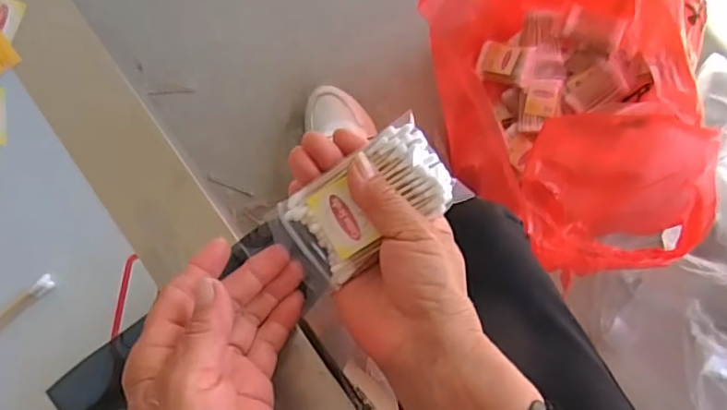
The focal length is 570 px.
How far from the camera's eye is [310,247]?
317 millimetres

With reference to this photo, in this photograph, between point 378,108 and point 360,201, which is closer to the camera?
point 360,201

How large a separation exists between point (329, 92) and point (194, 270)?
529 mm

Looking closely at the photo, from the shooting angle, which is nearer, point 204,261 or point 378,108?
point 204,261

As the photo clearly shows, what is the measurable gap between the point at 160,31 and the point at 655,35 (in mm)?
678

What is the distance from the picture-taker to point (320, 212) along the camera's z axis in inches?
12.47

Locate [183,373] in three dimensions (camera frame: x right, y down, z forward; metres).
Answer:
(-0.076, 0.071, 0.240)

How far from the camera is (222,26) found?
864mm

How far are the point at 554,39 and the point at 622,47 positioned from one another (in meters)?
0.09

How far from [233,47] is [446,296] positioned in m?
0.69

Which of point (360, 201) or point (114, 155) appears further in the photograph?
point (114, 155)

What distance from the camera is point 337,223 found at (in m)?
0.32

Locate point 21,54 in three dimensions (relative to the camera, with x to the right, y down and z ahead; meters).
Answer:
(-0.227, -0.100, 0.376)

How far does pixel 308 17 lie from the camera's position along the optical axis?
2.808 ft

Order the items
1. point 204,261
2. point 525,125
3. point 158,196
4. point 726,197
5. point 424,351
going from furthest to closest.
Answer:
point 525,125 > point 726,197 > point 158,196 > point 204,261 > point 424,351

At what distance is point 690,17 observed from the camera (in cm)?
64.8

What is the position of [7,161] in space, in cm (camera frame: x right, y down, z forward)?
(-23.1, -2.9, 36.8)

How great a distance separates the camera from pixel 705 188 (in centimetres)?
58.1

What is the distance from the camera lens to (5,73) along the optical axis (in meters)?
0.37

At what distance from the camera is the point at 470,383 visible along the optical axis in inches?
10.69

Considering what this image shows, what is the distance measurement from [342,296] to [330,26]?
24.36 inches

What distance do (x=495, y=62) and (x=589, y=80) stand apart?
12.6 cm

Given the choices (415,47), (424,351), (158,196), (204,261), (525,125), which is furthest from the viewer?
(415,47)
